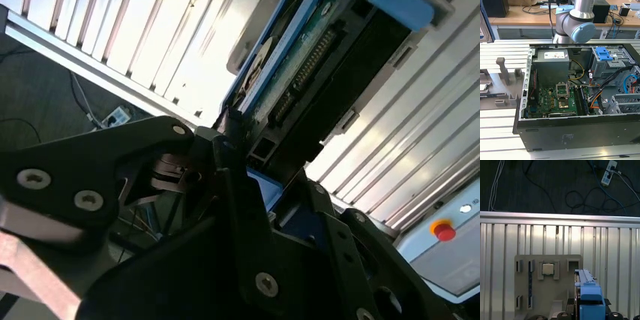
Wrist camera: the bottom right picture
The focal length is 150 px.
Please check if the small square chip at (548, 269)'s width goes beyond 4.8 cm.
No

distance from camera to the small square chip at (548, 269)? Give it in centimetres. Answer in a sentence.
The small square chip at (548, 269) has a depth from the camera of 43.3 cm.

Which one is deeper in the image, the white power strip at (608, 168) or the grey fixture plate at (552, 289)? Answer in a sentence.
Of the grey fixture plate at (552, 289) and the white power strip at (608, 168), the more remote from the camera is the white power strip.

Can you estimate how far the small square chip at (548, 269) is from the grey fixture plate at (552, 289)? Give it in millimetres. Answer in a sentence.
The grey fixture plate at (552, 289) and the small square chip at (548, 269) sit about 66 mm from each other.

